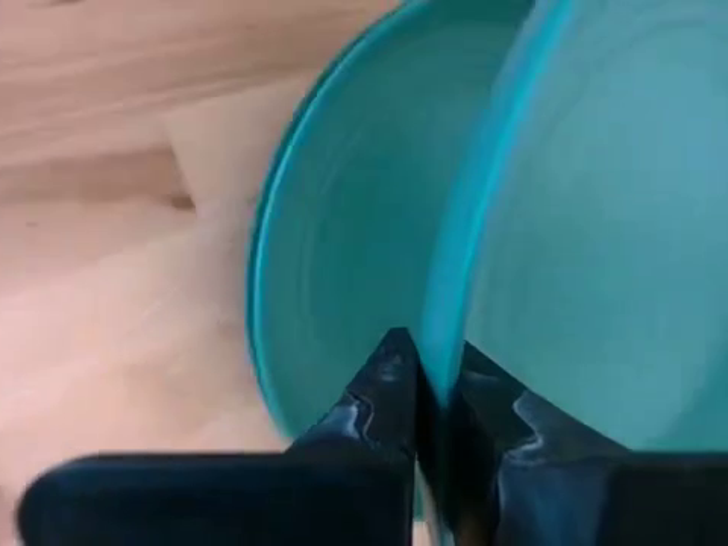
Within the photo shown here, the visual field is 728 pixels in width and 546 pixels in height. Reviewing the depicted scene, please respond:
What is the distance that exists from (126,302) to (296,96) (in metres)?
0.109

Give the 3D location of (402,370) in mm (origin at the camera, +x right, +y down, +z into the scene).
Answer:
(6, 16, 82)

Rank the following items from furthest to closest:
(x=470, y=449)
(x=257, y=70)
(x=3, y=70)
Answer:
(x=257, y=70)
(x=3, y=70)
(x=470, y=449)

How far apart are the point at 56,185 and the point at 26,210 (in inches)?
0.50

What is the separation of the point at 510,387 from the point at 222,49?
17.3 cm

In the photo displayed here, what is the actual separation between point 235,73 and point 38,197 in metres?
0.085

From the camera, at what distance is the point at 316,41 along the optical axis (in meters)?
0.210

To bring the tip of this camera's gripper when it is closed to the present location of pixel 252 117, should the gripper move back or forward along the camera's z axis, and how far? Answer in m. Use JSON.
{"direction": "forward", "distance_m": 0.093}

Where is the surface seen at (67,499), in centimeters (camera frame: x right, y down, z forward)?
(-2.2, 1.6, 3.6)

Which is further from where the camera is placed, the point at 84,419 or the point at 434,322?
the point at 84,419

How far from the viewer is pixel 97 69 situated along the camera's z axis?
0.558 ft

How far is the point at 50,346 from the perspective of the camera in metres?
0.181

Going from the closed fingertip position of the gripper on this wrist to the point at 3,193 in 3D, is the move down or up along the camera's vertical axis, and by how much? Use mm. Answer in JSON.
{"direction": "up", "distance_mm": 45}

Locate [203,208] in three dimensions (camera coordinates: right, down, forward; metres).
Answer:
(-0.065, -0.026, 0.201)

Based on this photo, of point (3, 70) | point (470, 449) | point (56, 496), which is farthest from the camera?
point (3, 70)

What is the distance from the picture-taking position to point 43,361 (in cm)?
18.1

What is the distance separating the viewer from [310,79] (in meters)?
0.212

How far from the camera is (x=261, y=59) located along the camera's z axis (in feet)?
0.654

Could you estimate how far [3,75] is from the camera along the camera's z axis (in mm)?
157

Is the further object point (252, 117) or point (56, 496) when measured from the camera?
point (252, 117)

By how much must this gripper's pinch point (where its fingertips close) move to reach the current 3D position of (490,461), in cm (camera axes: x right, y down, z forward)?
(0.5, 0.5, -4.8)

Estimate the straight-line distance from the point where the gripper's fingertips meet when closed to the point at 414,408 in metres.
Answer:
0.038

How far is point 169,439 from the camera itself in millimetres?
214

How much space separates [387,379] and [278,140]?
0.512 ft

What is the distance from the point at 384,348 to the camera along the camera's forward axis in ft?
0.305

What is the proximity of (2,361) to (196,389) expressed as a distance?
72 mm
